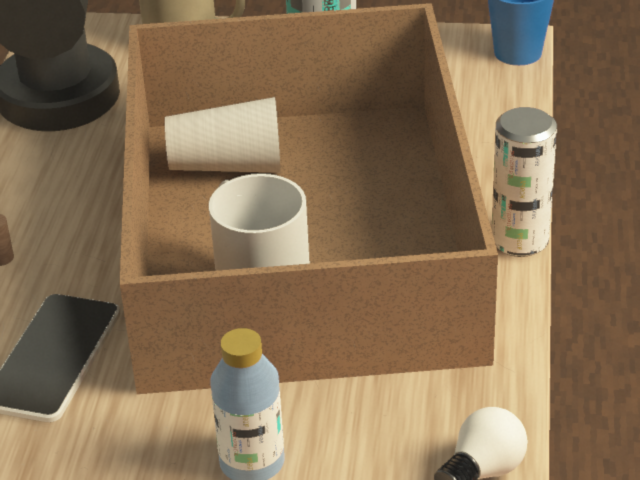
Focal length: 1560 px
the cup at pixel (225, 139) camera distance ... 1.49 meters.
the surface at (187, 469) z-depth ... 1.23 meters.
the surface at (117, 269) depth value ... 1.43 meters.
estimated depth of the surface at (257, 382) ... 1.17 meters.
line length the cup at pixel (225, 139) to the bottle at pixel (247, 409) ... 0.39 meters.
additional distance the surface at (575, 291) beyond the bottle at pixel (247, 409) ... 1.17 meters.
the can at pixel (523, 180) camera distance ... 1.37 meters.
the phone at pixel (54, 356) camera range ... 1.33 meters.
